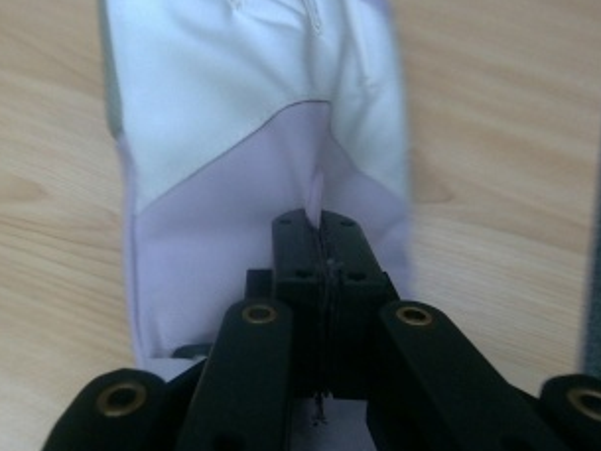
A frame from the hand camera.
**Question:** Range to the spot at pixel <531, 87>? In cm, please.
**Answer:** It's 21.7 centimeters away.

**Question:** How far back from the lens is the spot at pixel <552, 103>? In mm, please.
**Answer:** 215 millimeters from the camera.

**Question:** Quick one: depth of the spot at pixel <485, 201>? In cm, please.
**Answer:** 19.2 centimeters or so.

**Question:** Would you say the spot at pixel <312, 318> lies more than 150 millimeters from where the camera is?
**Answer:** no

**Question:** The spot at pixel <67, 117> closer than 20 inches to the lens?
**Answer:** yes

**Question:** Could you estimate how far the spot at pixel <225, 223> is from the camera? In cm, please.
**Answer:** 13.9 centimeters from the camera.

